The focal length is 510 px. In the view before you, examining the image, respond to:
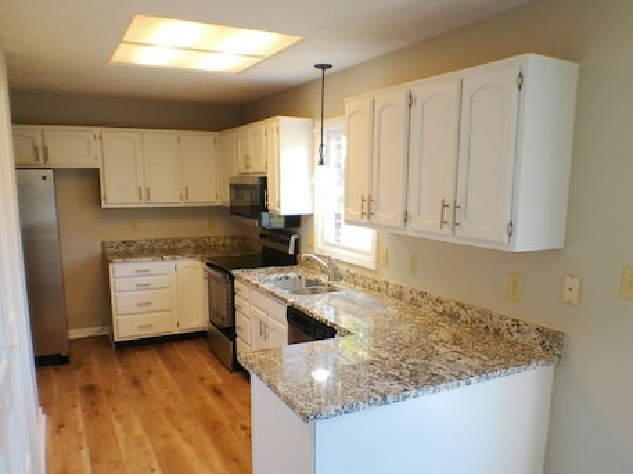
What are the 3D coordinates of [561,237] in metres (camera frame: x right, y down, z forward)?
(1.03, 0.01, 2.12)

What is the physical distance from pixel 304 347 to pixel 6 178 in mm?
1801

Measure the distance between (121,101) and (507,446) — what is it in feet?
15.4

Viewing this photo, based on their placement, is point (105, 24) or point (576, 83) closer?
point (576, 83)

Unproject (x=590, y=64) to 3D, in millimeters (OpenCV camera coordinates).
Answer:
(1072, -669, 2031)

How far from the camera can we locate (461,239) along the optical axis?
2.24 m

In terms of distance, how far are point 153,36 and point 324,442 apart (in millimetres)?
2499

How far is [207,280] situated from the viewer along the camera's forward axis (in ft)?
16.1

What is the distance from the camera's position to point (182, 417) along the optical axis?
3.42m

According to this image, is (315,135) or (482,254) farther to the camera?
(315,135)

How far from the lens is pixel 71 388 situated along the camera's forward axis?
3.92 meters

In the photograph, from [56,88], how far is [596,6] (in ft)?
13.5

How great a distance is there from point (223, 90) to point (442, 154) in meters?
2.80

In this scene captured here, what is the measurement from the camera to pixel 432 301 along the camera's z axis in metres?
2.85

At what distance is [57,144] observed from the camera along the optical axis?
4683 mm

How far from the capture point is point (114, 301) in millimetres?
4733

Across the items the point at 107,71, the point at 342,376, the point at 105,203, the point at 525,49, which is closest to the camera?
the point at 342,376

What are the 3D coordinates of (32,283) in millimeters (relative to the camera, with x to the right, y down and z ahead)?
(-2420, 402, 4308)

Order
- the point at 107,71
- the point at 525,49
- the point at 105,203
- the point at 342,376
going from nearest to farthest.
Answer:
1. the point at 342,376
2. the point at 525,49
3. the point at 107,71
4. the point at 105,203

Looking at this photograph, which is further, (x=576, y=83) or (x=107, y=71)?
(x=107, y=71)

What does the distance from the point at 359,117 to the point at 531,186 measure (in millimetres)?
1122

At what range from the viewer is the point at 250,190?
4.47 meters

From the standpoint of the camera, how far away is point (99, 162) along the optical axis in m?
4.84
